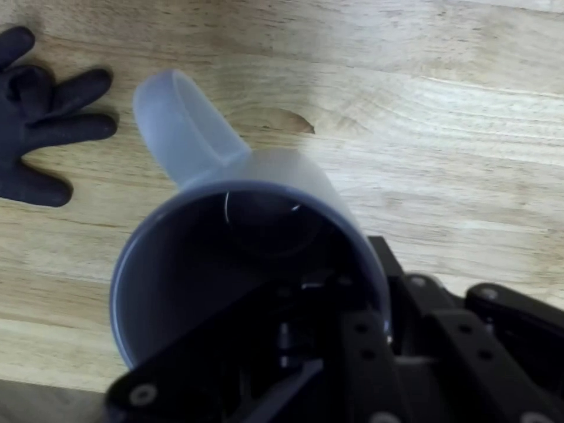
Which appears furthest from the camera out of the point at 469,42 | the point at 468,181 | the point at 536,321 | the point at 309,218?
the point at 468,181

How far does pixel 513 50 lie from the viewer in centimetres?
30.2

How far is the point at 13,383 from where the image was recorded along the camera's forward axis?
126.9cm

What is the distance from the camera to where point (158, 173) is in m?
0.34

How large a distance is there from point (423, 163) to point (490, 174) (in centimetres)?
5.2

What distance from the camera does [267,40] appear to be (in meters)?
0.31

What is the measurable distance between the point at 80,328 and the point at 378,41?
13.84 inches

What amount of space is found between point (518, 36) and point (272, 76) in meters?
0.17

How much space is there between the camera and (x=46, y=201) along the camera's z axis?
1.116 feet

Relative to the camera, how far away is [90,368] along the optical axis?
1.338 feet

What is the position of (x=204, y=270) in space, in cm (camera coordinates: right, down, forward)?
(-3.6, 2.8, 20.2)

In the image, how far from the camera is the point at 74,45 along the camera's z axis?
31.5cm

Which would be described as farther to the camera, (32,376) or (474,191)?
(32,376)

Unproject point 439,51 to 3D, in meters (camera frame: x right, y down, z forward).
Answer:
(0.111, -0.113, 0.305)

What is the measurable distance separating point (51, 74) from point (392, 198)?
0.28 m

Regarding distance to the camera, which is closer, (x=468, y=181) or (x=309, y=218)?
(x=309, y=218)

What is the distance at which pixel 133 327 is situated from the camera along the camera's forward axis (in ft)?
0.45

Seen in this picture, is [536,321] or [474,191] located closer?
[536,321]

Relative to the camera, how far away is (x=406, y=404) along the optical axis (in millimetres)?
74

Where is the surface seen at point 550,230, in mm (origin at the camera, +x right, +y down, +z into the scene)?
(213, 15, 344)

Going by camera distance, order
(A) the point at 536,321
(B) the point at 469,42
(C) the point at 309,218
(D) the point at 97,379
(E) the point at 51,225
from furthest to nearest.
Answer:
(D) the point at 97,379, (E) the point at 51,225, (B) the point at 469,42, (C) the point at 309,218, (A) the point at 536,321

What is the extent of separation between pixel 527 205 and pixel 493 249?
0.04 meters

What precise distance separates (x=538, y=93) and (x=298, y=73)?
173mm
